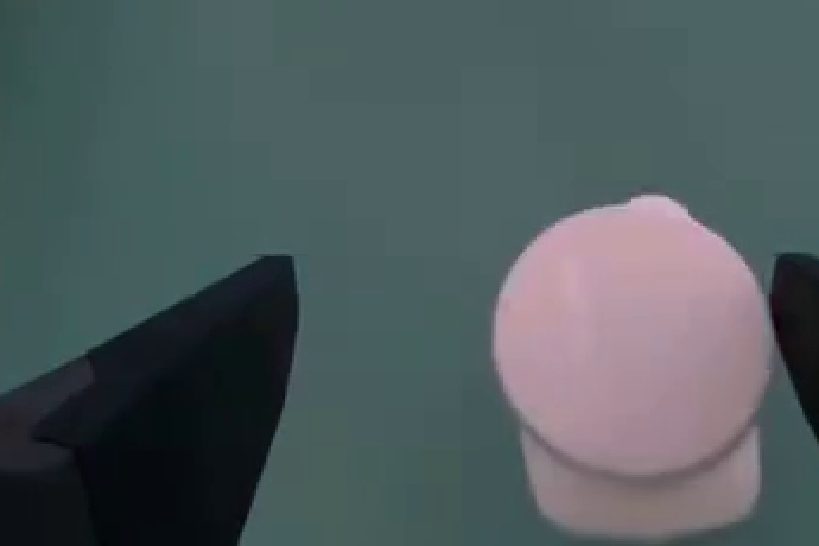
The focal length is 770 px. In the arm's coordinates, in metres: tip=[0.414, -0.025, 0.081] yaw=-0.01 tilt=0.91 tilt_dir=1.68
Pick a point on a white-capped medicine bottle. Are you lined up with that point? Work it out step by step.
White-capped medicine bottle: at (632, 347)
Going straight down, the gripper lands at: (539, 298)
Gap right in the image ≈ 0.013 m
Gap up in the image ≈ -0.008 m
Image right, in the arm's axes = (cos(yaw), sin(yaw)) = (cos(-0.01), sin(-0.01)) = (1.000, -0.010)
Image up, in the arm's axes = (-sin(yaw), cos(yaw)) = (0.010, 1.000)
Move = gap right × image right + gap up × image up = 0.013 × (1.000, -0.010) + (-0.008) × (0.010, 1.000) = (0.013, -0.008) m
Goal = tip + move = (0.414, -0.025) + (0.013, -0.008) = (0.427, -0.033) m
Length of the move = √(0.013² + (-0.008)²) = 0.015 m
Lined up (within 0.02 m)? 0.015 < 0.02, so yes
